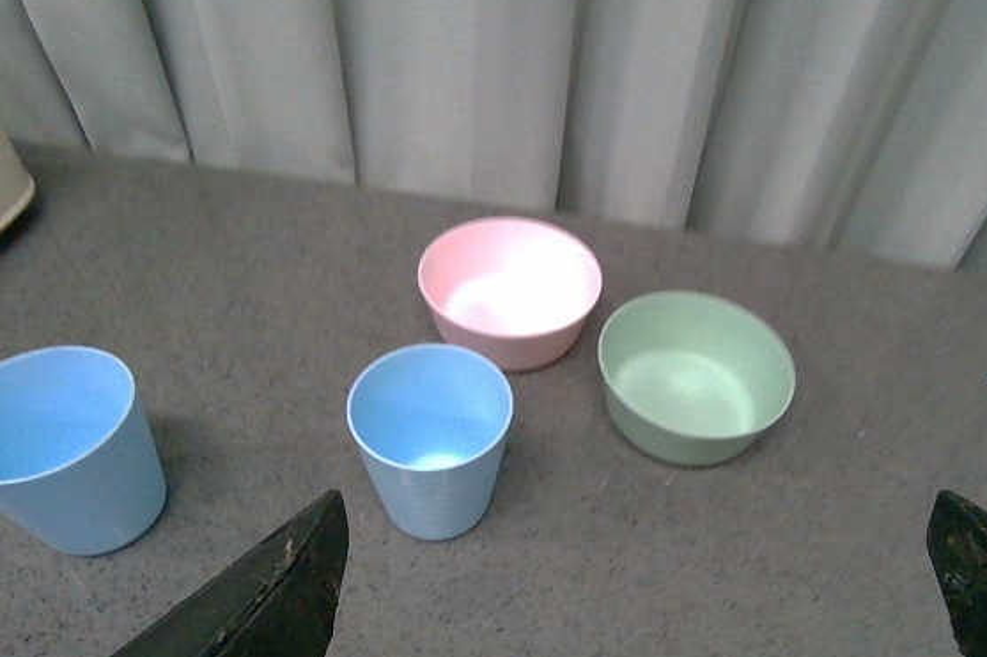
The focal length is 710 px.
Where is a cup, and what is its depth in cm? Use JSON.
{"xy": [431, 404], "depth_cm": 37.6}
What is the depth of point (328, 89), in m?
0.54
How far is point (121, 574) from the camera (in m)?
0.34
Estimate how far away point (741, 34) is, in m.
0.54
